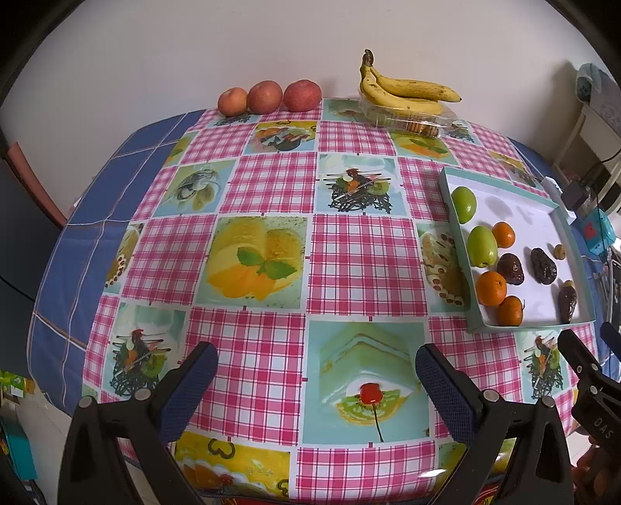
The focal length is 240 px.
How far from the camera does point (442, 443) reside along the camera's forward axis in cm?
15.4

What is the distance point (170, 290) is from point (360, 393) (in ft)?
0.739

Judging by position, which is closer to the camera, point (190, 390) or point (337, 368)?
point (190, 390)

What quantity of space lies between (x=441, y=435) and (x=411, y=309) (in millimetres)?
130

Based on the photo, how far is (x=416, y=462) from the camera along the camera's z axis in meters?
0.147

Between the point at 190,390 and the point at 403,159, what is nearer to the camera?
the point at 190,390

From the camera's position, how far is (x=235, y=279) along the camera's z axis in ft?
0.788

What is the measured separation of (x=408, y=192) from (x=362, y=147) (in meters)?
0.107

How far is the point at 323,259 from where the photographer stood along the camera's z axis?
249 millimetres

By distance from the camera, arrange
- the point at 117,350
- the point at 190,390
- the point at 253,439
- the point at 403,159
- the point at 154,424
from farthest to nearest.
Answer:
the point at 403,159 > the point at 117,350 > the point at 253,439 > the point at 190,390 > the point at 154,424

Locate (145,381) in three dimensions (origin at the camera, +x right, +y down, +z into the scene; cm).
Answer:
(-17.9, 11.4, 18.6)

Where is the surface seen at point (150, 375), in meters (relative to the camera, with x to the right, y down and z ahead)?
(-0.172, 0.107, 0.190)

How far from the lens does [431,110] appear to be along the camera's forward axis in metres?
0.320

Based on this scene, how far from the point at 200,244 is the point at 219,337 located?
11.7 centimetres

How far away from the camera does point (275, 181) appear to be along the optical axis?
0.307 m

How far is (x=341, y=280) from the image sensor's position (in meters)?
0.237

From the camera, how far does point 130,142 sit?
43.4cm
